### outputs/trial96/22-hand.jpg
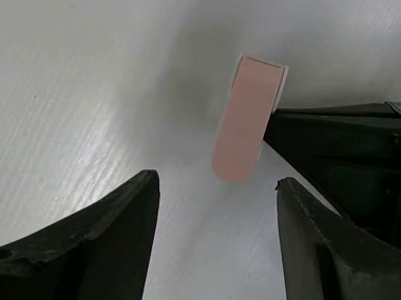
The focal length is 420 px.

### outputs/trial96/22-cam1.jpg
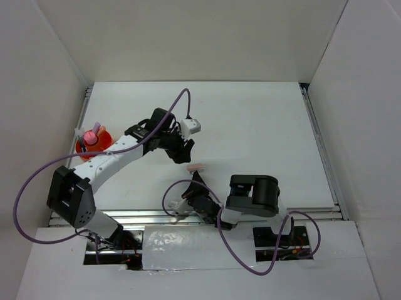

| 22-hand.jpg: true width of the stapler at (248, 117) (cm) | 2 |
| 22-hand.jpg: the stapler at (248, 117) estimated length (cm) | 6 |
